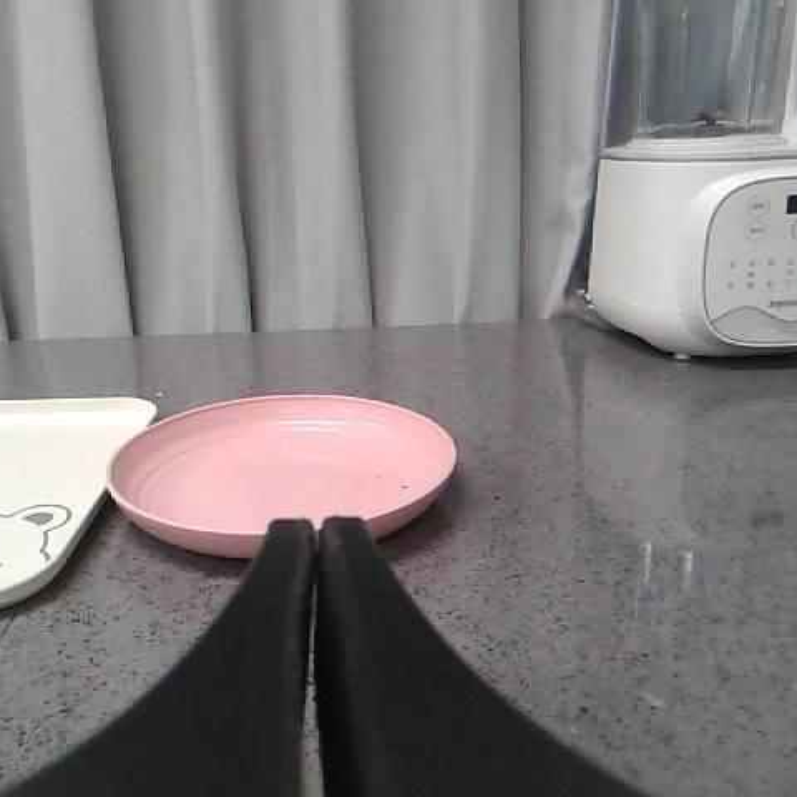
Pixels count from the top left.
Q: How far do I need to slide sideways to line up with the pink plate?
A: left: 5.9 cm
